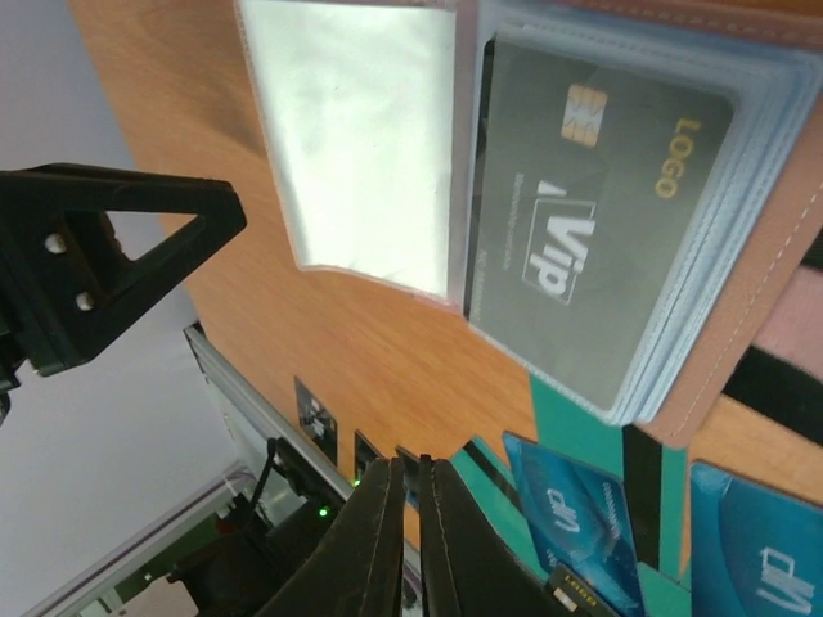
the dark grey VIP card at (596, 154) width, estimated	54 mm
